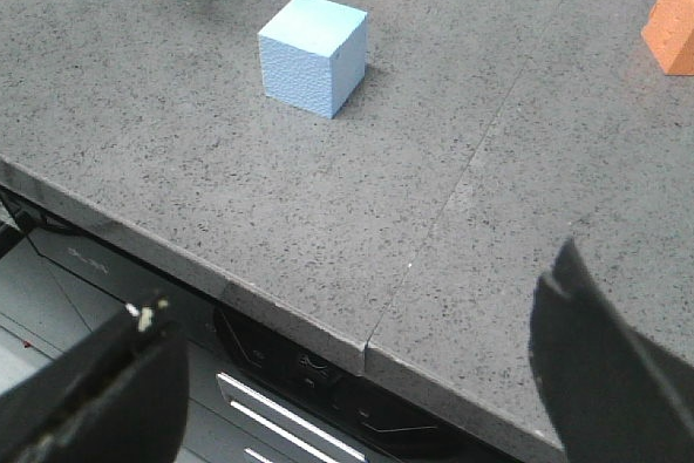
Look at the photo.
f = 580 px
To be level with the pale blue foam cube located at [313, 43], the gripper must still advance 310 mm.
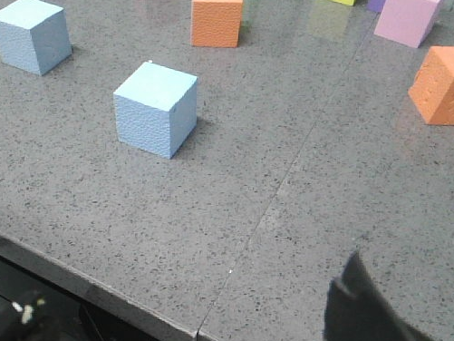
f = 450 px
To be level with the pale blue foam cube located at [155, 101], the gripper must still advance 311 mm.
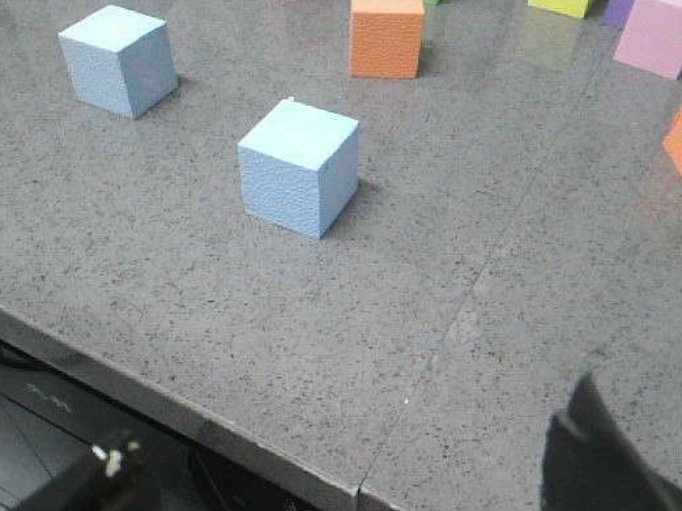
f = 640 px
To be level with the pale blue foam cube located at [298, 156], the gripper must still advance 310 mm.
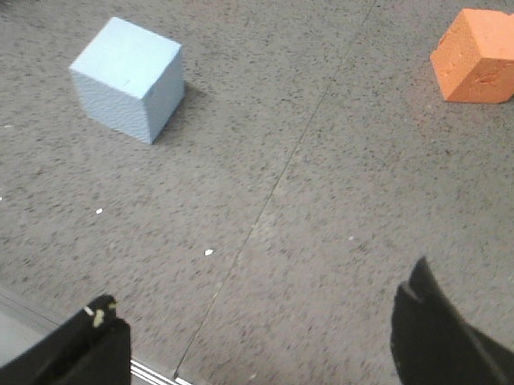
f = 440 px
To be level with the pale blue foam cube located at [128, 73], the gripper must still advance 231 mm.
